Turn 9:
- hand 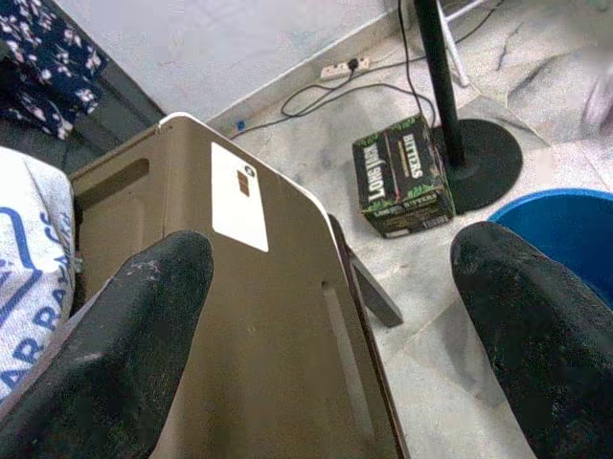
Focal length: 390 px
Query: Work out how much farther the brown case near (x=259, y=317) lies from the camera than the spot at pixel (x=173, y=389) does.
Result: 177 mm
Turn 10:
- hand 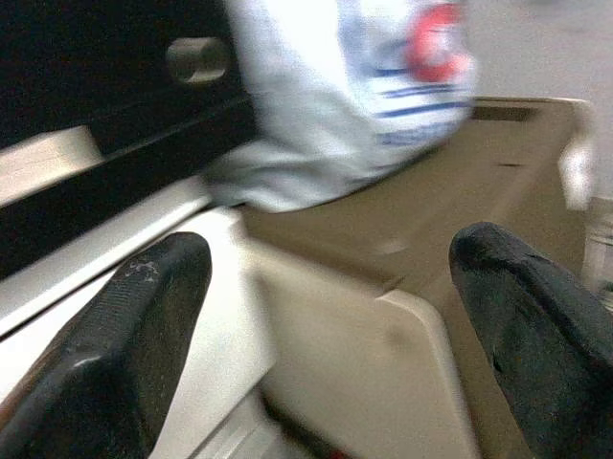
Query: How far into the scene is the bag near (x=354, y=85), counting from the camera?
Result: 304 mm
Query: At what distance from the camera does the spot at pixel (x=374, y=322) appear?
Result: 209 mm
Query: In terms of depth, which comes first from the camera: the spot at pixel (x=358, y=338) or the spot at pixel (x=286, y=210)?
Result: the spot at pixel (x=358, y=338)
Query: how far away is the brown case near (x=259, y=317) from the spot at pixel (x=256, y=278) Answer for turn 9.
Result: 30 mm
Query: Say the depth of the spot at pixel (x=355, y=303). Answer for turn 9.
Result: 403 mm
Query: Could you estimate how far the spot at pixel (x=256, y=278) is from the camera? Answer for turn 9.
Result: 276 mm
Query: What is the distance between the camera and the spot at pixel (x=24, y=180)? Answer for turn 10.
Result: 173 mm
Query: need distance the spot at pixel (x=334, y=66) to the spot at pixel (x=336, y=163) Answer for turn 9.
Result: 432 mm
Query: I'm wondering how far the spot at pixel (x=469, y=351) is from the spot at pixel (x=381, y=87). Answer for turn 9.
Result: 844 mm
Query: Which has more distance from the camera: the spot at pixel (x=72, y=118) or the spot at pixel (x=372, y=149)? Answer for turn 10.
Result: the spot at pixel (x=372, y=149)
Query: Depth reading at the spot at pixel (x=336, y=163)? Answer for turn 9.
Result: 1165 mm
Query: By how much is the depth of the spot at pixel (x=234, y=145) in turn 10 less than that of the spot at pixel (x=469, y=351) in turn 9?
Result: 513 mm
